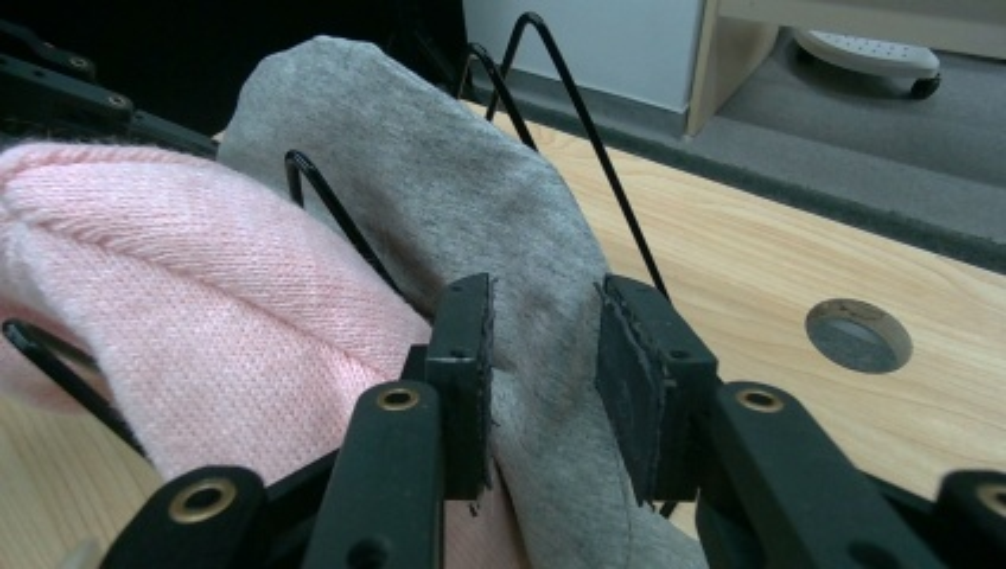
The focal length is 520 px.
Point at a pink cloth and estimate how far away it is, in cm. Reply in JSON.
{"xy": [238, 323], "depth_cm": 9.6}
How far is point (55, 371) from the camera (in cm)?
9.5
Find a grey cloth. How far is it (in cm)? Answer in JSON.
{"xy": [459, 202], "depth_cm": 12.1}
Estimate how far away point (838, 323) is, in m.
0.284
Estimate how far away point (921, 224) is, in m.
1.089
